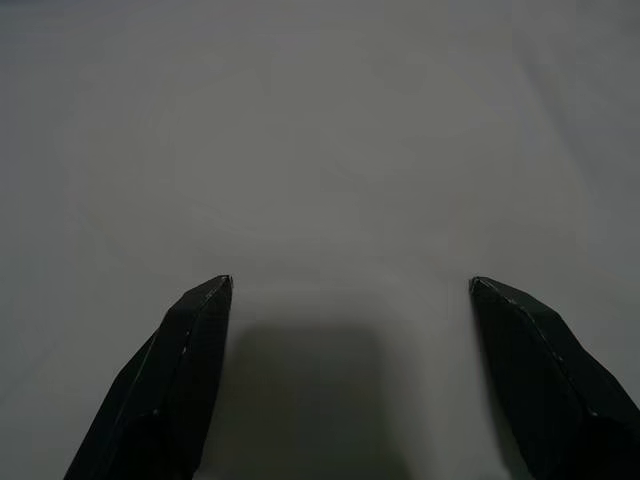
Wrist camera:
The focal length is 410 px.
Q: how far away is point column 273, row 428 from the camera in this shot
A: 9.2cm
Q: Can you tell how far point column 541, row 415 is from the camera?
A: 7.3cm
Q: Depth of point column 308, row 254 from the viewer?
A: 11.5cm
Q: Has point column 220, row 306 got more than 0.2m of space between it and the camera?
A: No
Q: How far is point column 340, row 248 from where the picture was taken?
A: 11.6cm
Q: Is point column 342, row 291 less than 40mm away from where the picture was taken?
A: No
